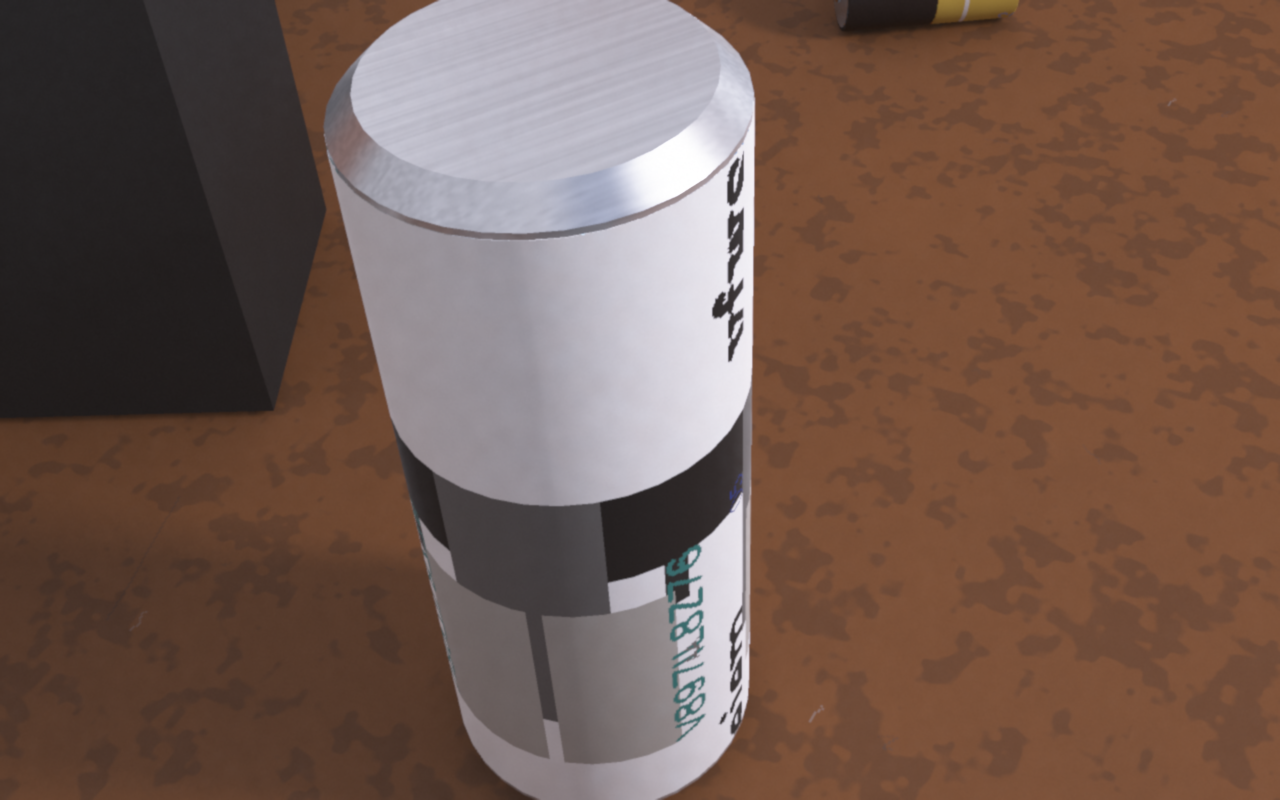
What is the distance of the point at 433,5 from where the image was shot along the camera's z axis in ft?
0.62

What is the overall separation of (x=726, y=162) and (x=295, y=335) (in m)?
0.20

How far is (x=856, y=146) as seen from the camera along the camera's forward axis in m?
0.39

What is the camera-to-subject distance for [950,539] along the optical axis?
0.965 ft

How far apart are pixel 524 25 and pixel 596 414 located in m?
0.05

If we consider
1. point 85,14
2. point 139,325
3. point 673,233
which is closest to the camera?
point 673,233

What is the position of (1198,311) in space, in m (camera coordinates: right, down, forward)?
(0.130, -0.021, 0.338)

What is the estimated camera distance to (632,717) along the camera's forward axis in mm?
231

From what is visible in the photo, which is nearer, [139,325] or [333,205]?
[139,325]

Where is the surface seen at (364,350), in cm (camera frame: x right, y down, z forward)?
(-6.5, -1.2, 34.2)

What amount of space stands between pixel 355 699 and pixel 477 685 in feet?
0.15

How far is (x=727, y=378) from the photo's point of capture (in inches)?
7.65

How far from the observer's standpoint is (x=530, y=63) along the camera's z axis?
0.18 metres

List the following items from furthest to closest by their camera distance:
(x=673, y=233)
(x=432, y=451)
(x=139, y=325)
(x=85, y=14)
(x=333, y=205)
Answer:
(x=333, y=205) > (x=139, y=325) > (x=85, y=14) > (x=432, y=451) > (x=673, y=233)

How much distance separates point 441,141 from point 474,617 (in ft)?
0.27

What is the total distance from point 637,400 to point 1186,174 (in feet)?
0.81

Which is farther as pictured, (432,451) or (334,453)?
(334,453)

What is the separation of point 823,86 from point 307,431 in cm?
18.1

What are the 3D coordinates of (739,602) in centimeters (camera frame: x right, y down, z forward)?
(1.6, 3.3, 23.5)

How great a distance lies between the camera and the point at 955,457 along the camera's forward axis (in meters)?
0.31

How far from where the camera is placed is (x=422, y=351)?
0.18 m

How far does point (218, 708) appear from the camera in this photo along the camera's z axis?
274 millimetres

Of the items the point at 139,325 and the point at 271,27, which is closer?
the point at 139,325
